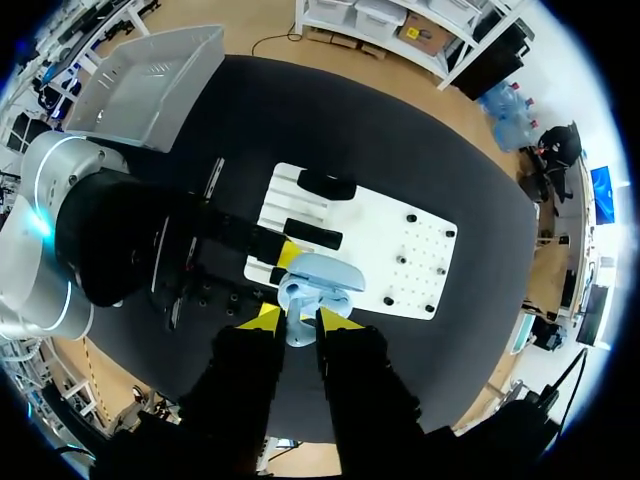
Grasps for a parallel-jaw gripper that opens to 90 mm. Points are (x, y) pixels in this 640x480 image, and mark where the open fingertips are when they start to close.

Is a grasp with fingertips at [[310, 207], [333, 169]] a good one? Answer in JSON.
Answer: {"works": true}

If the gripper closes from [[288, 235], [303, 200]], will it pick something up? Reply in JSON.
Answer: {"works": false, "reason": "misses"}

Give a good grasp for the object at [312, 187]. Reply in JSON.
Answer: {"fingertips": [[318, 206], [328, 172]]}

